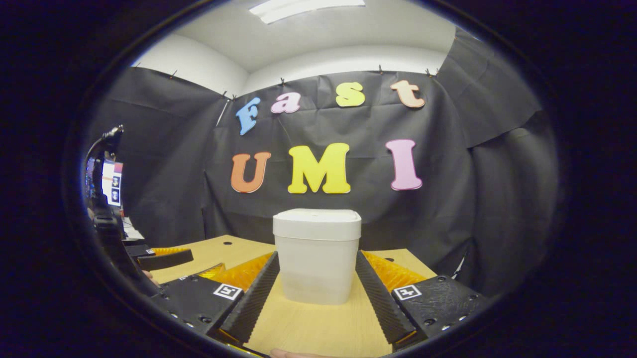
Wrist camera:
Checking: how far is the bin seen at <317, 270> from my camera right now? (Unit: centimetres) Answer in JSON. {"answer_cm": 31.0}
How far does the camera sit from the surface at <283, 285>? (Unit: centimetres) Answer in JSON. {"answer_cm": 32.6}
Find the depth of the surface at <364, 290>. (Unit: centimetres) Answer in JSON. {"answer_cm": 39.2}
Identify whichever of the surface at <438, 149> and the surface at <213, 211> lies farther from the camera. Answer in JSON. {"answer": "surface at <213, 211>"}
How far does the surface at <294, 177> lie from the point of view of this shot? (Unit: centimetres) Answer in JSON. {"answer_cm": 91.5}
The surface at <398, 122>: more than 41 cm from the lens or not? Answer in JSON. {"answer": true}
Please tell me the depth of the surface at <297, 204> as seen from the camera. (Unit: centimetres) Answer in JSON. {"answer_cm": 90.8}
